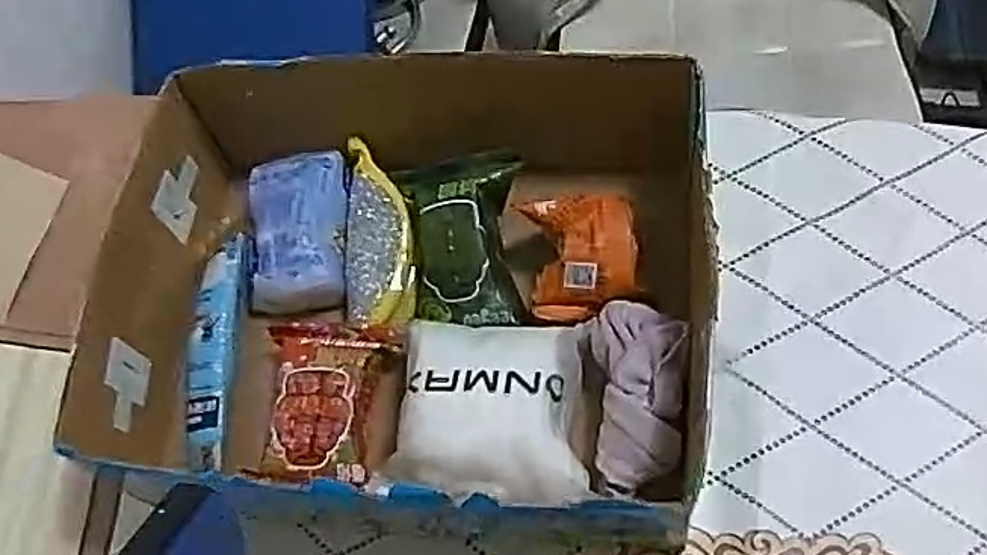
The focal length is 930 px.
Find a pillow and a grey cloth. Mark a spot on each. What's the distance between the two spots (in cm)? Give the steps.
Pillow: pixel (485, 418), depth ≈ 45.6 cm
Grey cloth: pixel (637, 350), depth ≈ 48.8 cm
Gap in the image plane ≈ 8.2 cm
Depth gap = 48.8 − 45.6 = 3.2 cm
Total distance = √(gap in the image plane² + depth gap²) = √(8.2² + 3.2²) = 8.8 cm
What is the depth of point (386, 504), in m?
0.404
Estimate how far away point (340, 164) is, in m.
0.569
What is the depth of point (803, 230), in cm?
57.8
